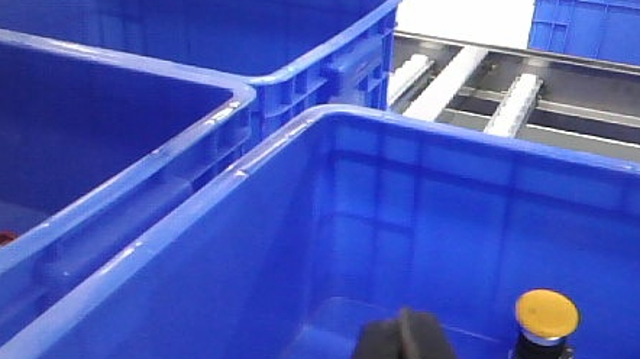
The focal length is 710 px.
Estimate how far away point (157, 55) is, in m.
0.871
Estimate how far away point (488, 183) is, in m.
0.452
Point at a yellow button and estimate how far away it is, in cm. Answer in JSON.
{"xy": [546, 314], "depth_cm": 42.2}
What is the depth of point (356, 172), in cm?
48.4
